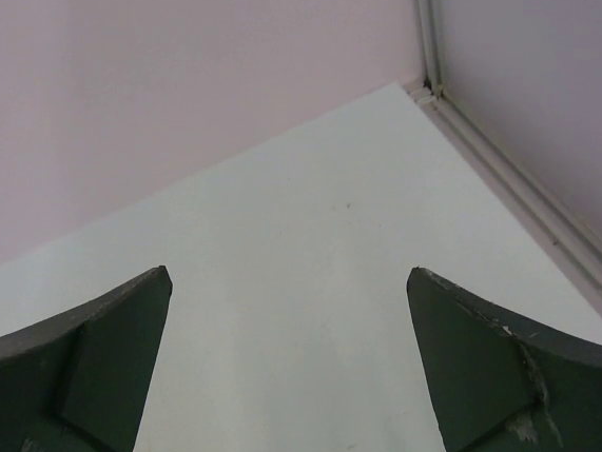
**Question:** Between pixel (x=105, y=399) and pixel (x=527, y=63), which is nearer the lens?
A: pixel (x=527, y=63)
B: pixel (x=105, y=399)
**Answer:** B

**Question:** please estimate depth for pixel (x=236, y=15)
A: 91 cm
B: 40 cm
C: 60 cm
**Answer:** C

**Question:** Say the depth of pixel (x=421, y=52).
A: 71 cm
B: 120 cm
**Answer:** A

**Question:** distance from camera to pixel (x=155, y=175)?
A: 137 cm
B: 76 cm
C: 42 cm
**Answer:** B

**Question:** Pixel (x=588, y=368) vs pixel (x=167, y=191), which is nearer the lens?
A: pixel (x=588, y=368)
B: pixel (x=167, y=191)
**Answer:** A

**Question:** Measure how far pixel (x=236, y=15) and pixel (x=527, y=63) are from each other.
A: 40 cm
B: 27 cm
**Answer:** A

